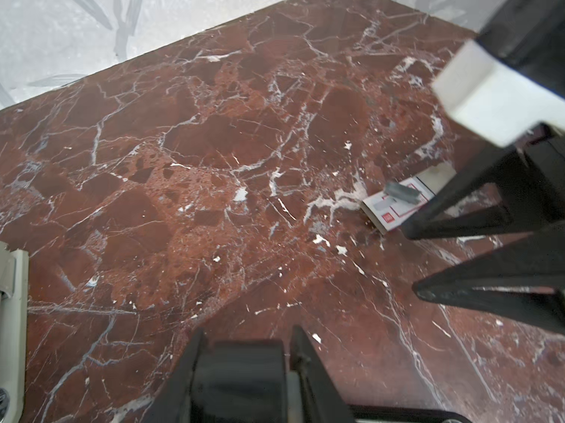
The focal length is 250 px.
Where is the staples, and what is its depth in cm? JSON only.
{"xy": [401, 193], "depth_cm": 27.2}
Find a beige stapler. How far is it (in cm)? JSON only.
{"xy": [12, 304], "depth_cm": 23.1}
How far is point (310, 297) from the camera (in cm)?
23.4
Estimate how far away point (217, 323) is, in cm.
22.6
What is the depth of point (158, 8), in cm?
48.2
